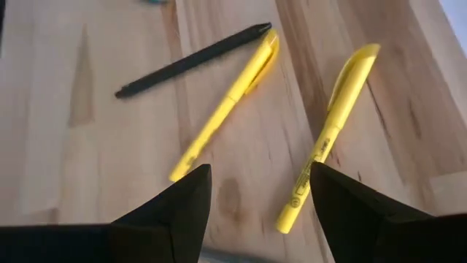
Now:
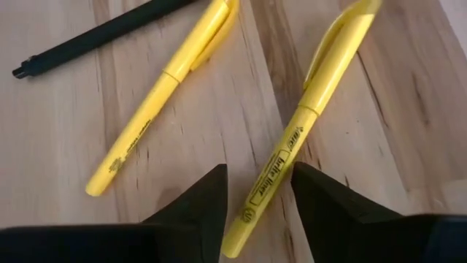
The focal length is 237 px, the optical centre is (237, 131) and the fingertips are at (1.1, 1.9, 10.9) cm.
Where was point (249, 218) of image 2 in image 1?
[296, 204]
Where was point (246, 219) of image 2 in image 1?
[293, 205]
